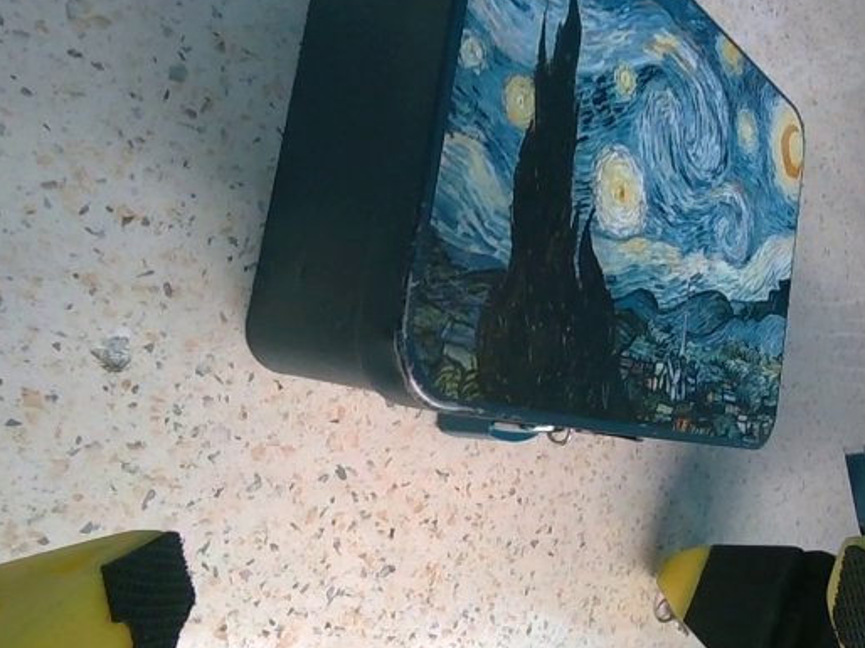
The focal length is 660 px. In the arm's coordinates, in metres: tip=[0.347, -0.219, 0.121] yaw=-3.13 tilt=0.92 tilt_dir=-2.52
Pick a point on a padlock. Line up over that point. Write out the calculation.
Padlock: pixel (498, 416)
Spot straight below the gripper: (198, 459)
Gap right in the image: about 0.034 m
Gap up in the image: about 0.015 m
Image right, in the arm's axes = (cos(yaw), sin(yaw)) = (cos(-3.13), sin(-3.13)) = (-1.000, -0.012)
Image up, in the arm's axes = (-sin(yaw), cos(yaw)) = (0.012, -1.000)
Move = gap right * image right + gap up * image up = 0.034 * (-1.000, -0.012) + 0.015 * (0.012, -1.000) = (-0.034, -0.015) m
New position = tip + move = (0.347, -0.219) + (-0.034, -0.015) = (0.313, -0.234) m
Length of the move = sqrt((-0.034)^2 + (-0.015)^2) = 0.037 m
Lined up before moving (within 0.02 m)? 0.037 >= 0.02, so no
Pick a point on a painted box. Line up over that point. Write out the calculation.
Painted box: pixel (631, 179)
Spot straight below the gripper: (198, 459)
Gap right in the image: about 0.081 m
Gap up in the image: about 0.072 m
Image right, in the arm's axes = (cos(yaw), sin(yaw)) = (cos(-3.13), sin(-3.13)) = (-1.000, -0.012)
Image up, in the arm's axes = (-sin(yaw), cos(yaw)) = (0.012, -1.000)
Move = gap right * image right + gap up * image up = 0.081 * (-1.000, -0.012) + 0.072 * (0.012, -1.000) = (-0.080, -0.073) m
New position = tip + move = (0.347, -0.219) + (-0.080, -0.073) = (0.267, -0.292) m
Length of the move = sqrt((-0.080)^2 + (-0.073)^2) = 0.108 m
Lined up before moving (within 0.02 m)? 0.108 >= 0.02, so no
